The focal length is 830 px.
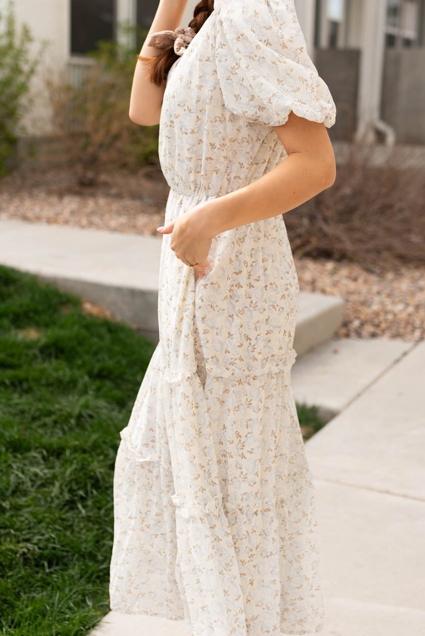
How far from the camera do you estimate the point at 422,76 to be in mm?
11850

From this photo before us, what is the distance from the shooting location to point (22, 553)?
2.48m

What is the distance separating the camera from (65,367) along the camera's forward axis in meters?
3.64

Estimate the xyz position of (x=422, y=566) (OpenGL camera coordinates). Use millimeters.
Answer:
(622, -734, -2522)

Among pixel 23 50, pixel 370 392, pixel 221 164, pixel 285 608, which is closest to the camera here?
pixel 221 164

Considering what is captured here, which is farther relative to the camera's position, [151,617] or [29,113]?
[29,113]

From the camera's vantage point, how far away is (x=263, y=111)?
57.6 inches

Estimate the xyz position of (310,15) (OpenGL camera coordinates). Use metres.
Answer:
(0.90, 2.77, -7.47)

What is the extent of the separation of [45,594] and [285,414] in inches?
38.0

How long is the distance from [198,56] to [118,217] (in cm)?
546

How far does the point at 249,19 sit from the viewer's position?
1.45m

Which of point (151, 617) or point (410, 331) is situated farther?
point (410, 331)

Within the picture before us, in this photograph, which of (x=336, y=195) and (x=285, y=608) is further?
(x=336, y=195)

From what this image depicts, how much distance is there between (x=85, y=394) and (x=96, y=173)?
4878mm

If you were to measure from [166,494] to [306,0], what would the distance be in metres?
6.52

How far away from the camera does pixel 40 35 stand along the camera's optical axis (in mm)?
8369

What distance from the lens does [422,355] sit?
452cm

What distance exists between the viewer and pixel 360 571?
2.49m

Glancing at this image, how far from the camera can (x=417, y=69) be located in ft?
39.1

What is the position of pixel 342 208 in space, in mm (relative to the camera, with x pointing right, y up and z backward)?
(1005, 852, -6422)

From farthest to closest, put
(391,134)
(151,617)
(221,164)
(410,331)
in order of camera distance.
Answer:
(391,134), (410,331), (151,617), (221,164)

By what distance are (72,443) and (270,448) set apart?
57.7 inches

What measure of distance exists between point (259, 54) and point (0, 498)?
1806 millimetres
